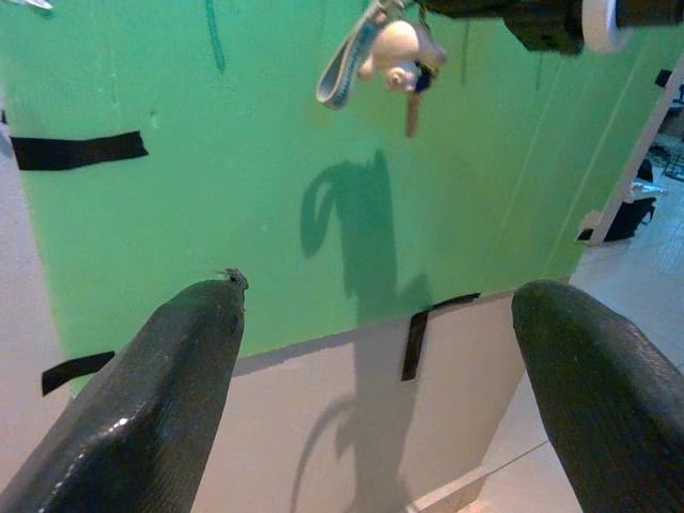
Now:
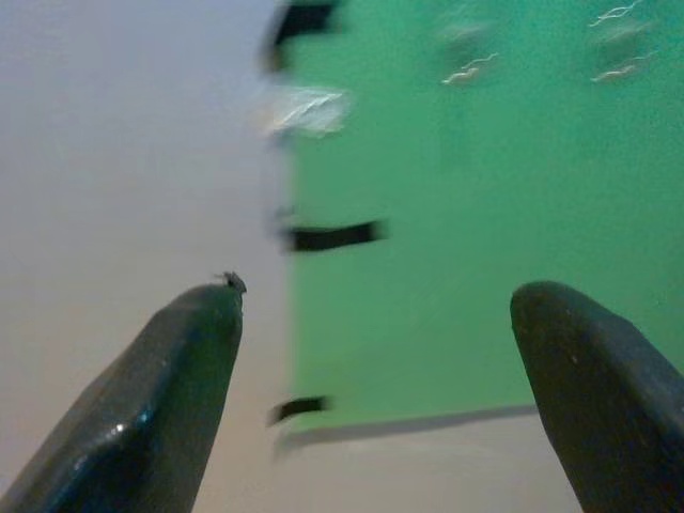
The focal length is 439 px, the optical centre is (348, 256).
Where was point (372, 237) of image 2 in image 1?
[133, 152]
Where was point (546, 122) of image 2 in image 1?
[323, 23]
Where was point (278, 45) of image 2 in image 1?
out of view
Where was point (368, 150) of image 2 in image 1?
[109, 34]
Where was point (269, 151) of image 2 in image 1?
out of view
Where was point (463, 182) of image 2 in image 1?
[239, 87]
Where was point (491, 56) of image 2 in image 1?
out of view
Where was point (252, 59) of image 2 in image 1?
out of view
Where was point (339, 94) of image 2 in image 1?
out of view
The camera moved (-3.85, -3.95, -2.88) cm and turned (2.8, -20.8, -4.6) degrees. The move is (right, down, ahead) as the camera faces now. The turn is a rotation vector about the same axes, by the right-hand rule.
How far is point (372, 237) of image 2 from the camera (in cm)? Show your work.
In image 1: (133, 152)
Lens distortion: small
Corrected for the turn = (133, 152) rotated by (-2.8, 20.8, 4.6) degrees = (315, 174)
Disparity in y = 174 - 237 = -63 px
Pixels from centre = 174 - 256 = -82 px
Depth = (focal length * move down - pixels from centre * move ahead) / disparity = (439 * (-3.95) - (-82) * (-2.88)) / (-63) = (-1734.05 - 236.16) / (-63) = -1970.21 / (-63) = 31.3 cm
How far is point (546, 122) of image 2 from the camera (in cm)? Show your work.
In image 1: (323, 23)
Lens distortion: small
Corrected for the turn = (323, 23) rotated by (-2.8, 20.8, 4.6) degrees = (504, 44)
Disparity in y = 44 - 122 = -78 px
Pixels from centre = 44 - 256 = -212 px
Depth = (focal length * move down - pixels from centre * move ahead) / disparity = (439 * (-3.95) - (-212) * (-2.88)) / (-78) = (-1734.05 - 610.56) / (-78) = -2344.61 / (-78) = 30.1 cm
